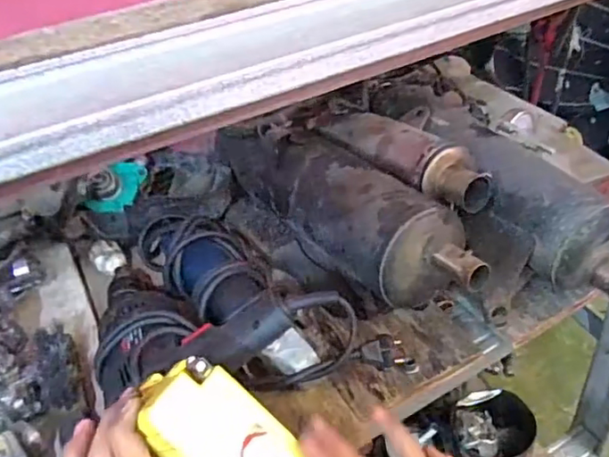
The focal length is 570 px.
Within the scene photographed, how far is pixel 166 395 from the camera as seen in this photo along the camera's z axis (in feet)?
1.23

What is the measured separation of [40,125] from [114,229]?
54.5 cm

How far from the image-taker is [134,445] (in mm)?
378

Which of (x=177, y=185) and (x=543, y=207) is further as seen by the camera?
(x=177, y=185)

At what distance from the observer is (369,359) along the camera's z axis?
52.8 cm

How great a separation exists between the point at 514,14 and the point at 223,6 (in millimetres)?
164

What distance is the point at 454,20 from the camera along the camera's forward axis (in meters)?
0.31

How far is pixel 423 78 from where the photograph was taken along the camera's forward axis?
2.640 ft

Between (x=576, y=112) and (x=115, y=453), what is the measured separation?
181.5 cm

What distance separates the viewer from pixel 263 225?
2.381ft

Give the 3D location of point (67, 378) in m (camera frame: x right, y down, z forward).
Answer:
(-0.221, 0.143, 0.575)

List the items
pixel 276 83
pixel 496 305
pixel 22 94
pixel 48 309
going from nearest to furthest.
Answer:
pixel 22 94, pixel 276 83, pixel 496 305, pixel 48 309

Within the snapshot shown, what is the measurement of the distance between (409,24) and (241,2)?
86 millimetres

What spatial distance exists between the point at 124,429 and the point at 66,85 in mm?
222

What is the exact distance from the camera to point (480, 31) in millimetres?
324

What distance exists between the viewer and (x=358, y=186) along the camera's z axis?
56.4 cm

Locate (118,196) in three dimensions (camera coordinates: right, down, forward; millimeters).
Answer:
(-239, -40, 793)

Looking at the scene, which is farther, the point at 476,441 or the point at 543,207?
the point at 476,441

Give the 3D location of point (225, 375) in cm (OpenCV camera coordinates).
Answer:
(-5.3, 10.1, 40.1)

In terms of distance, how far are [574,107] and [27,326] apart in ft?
5.55

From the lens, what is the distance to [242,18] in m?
0.28

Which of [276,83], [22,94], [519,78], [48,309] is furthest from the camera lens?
[519,78]

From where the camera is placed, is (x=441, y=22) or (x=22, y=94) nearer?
(x=22, y=94)
